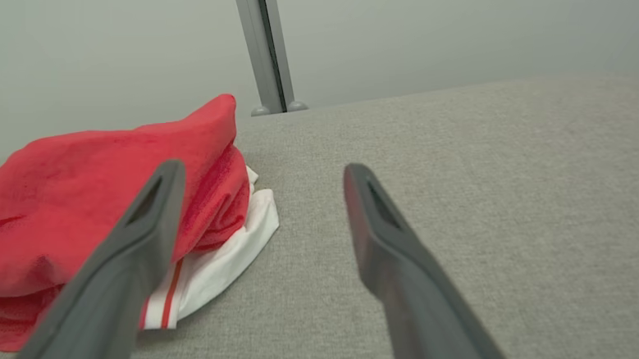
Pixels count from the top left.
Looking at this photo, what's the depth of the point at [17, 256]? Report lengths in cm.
That's 18.6cm.
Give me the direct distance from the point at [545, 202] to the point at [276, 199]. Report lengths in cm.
About 17.8cm apart.
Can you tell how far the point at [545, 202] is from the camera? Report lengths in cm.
It's roughly 27.1cm from the lens.
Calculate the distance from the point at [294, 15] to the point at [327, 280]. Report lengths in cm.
Looks like 52.0cm.
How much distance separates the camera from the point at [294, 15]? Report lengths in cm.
It's roughly 63.9cm from the lens.
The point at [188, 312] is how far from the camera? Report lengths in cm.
21.5cm.
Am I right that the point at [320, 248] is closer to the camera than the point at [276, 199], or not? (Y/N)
Y
